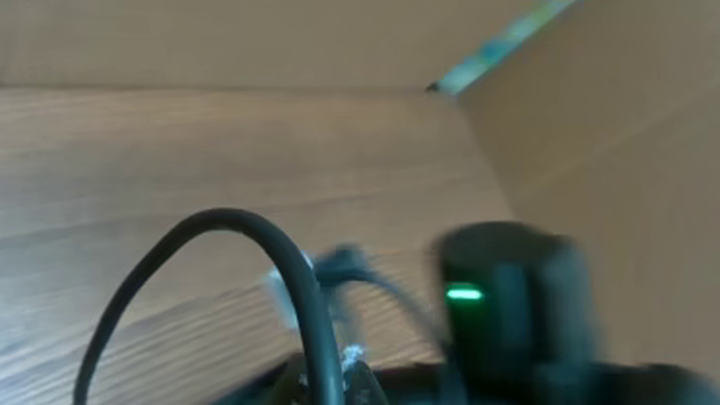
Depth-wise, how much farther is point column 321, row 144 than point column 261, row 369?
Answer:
8.2 inches
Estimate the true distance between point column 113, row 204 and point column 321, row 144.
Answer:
12.3 inches
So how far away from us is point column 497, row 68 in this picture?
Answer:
42.2 inches
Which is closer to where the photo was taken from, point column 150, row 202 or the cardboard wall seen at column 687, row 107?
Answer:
Point column 150, row 202
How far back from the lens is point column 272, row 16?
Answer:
27.6 inches
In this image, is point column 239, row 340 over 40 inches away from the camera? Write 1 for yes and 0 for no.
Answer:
0
